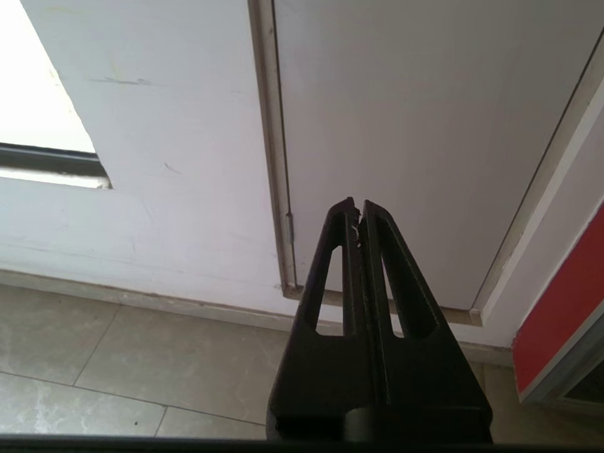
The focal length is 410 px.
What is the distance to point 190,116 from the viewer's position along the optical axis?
0.828 metres

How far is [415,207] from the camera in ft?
2.975

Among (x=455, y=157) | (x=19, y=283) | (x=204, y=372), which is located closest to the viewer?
(x=455, y=157)

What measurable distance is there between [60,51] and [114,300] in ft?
2.825

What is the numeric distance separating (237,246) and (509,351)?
824 mm

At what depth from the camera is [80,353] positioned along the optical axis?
51.35 inches

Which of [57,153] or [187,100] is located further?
[57,153]

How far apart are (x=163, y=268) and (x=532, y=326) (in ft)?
3.325

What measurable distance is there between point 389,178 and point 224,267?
54.5cm

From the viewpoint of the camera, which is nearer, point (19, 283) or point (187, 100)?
point (187, 100)

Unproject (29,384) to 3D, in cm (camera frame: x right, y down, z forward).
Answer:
(-79.9, 46.5, 124.4)

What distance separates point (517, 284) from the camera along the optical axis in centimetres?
96.0

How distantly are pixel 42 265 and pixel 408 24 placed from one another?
1.321m

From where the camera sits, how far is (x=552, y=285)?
2.970ft

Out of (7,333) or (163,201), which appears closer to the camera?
(163,201)

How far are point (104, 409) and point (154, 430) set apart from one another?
17.8cm

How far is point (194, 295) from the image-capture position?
1308mm

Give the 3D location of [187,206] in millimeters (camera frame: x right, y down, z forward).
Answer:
(-277, -49, 1020)

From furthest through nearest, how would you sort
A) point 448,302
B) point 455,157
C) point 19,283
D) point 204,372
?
point 19,283
point 204,372
point 448,302
point 455,157

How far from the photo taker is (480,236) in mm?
926

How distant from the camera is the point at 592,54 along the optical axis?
0.619 m

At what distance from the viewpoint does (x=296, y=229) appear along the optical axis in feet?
3.422

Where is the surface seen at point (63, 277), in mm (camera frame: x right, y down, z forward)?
(-788, 167, 1402)
